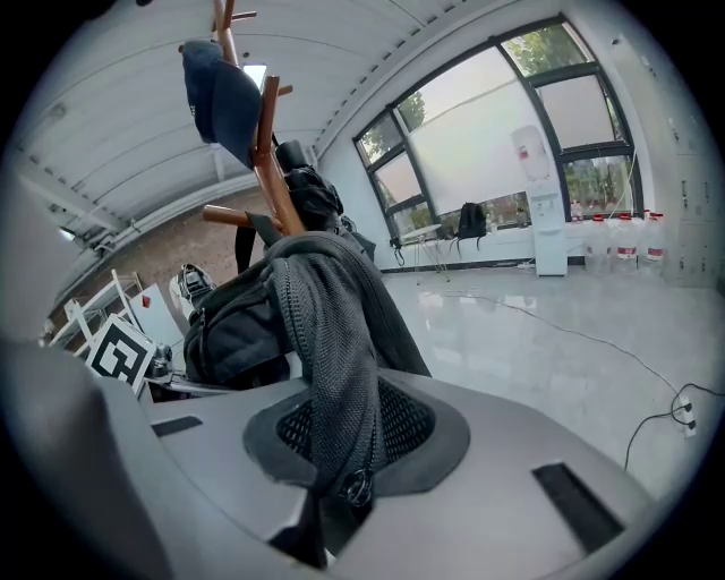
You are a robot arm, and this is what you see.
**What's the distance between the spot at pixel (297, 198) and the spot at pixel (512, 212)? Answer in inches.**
91.7 inches

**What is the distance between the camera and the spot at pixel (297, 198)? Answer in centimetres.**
19.1 centimetres

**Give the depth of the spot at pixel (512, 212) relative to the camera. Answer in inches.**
58.3 inches

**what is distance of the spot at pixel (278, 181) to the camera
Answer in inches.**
7.0 inches

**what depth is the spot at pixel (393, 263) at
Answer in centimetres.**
296.5 centimetres

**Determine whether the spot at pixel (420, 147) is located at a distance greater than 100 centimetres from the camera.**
yes

